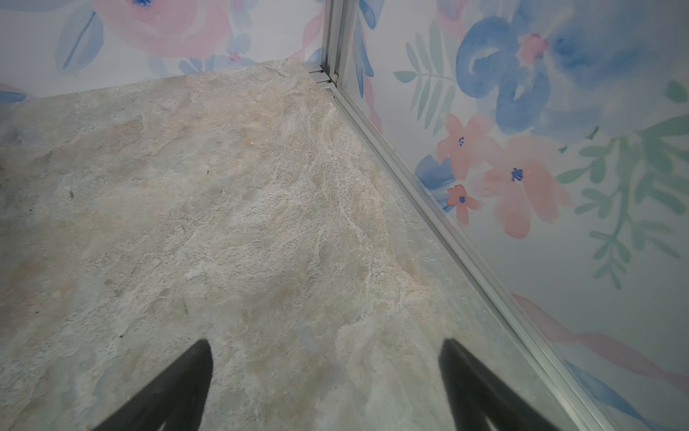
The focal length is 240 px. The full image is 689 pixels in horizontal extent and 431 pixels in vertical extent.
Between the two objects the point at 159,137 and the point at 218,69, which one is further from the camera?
the point at 218,69

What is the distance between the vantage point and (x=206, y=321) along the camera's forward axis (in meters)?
0.191

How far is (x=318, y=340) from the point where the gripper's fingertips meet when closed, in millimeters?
107

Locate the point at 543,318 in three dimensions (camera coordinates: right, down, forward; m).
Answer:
(0.231, 0.101, 0.256)

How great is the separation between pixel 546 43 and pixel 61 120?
0.486 meters

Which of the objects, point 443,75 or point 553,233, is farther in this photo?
point 443,75

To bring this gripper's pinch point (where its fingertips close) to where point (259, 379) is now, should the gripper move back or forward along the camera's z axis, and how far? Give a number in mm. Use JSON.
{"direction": "forward", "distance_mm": 82}

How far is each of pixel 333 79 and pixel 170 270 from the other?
14.92 inches

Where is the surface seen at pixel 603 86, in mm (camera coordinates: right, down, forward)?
(195, -85, 170)

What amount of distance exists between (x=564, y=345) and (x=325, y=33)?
0.497m

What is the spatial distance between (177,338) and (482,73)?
34.8 cm

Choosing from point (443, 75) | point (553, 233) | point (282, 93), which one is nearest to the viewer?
point (553, 233)

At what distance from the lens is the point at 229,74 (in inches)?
14.04

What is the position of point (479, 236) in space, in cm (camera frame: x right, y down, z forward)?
(18.7, 2.4, 29.4)

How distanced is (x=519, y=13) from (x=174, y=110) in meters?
0.368

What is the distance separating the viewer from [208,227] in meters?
0.231

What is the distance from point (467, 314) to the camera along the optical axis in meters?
0.217

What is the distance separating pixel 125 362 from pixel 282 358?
11.0 cm

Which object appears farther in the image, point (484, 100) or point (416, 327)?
point (484, 100)

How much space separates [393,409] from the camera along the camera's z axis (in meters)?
0.176

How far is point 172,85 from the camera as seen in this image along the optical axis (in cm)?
33.0

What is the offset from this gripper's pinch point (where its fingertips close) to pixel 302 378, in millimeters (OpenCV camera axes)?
(-16, 62, 85)

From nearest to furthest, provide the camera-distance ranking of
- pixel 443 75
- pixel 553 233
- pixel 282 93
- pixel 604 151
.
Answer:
pixel 604 151, pixel 553 233, pixel 443 75, pixel 282 93

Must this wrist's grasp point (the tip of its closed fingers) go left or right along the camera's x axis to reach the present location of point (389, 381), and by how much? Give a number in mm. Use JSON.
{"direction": "right", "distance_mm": 49}

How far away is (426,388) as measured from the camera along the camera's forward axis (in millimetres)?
185

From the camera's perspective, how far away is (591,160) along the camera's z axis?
0.186 meters

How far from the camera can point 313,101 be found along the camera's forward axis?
34.7 cm
